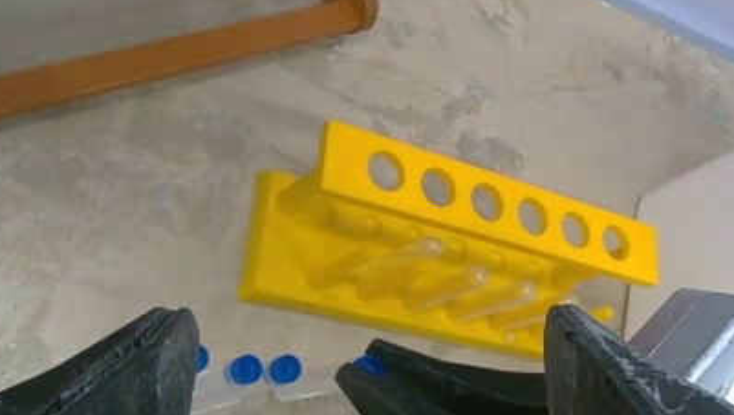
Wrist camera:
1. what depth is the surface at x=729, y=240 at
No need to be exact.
51 centimeters.
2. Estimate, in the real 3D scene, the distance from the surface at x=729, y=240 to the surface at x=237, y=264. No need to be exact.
32 centimeters.
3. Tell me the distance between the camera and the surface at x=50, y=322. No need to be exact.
39 centimeters.
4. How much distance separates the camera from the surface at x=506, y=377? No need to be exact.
28 centimeters.
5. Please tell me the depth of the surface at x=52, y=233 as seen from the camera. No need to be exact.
41 centimeters.
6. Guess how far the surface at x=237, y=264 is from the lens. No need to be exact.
45 centimeters.
